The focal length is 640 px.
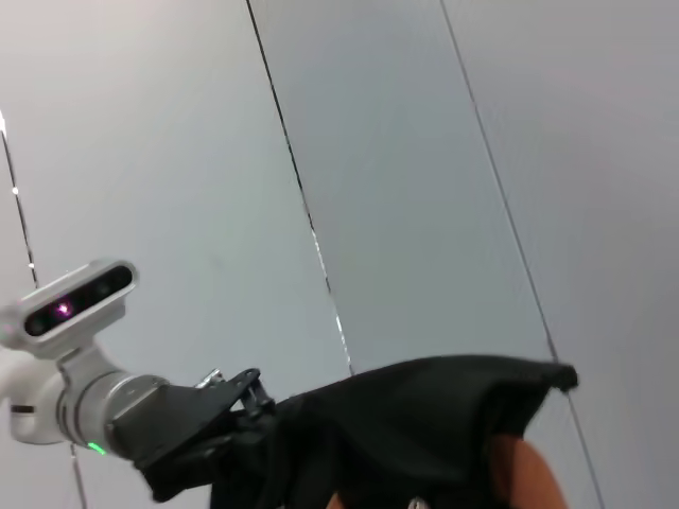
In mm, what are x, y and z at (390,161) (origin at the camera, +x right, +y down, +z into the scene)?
(58, -123, 837)

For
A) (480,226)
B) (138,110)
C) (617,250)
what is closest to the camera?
(617,250)

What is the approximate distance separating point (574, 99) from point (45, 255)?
0.647m

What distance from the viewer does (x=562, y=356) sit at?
2.216 ft

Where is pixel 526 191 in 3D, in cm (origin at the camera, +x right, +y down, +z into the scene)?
(18.9, -6.8, 67.8)

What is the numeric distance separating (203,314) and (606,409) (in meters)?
0.533

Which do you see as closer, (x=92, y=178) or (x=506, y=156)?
(x=506, y=156)

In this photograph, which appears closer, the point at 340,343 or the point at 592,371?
the point at 592,371

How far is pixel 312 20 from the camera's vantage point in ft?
3.019

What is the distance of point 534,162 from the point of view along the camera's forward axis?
2.185 feet

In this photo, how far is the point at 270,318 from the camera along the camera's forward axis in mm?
954

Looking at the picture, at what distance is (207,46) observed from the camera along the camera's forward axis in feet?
3.247

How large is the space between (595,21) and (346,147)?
0.393 metres

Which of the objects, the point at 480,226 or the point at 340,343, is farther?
the point at 340,343

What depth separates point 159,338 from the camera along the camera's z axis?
868mm

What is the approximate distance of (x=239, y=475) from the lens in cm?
31.9

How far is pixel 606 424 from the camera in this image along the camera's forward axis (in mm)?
646

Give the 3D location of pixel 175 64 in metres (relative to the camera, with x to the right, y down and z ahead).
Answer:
(-0.253, -0.284, 0.958)

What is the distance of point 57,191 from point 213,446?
0.626 meters

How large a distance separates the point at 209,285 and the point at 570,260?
1.641 feet

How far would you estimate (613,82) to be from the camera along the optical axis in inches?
23.12

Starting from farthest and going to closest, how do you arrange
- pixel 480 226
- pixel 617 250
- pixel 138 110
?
pixel 138 110 → pixel 480 226 → pixel 617 250

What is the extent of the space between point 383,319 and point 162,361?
11.99 inches
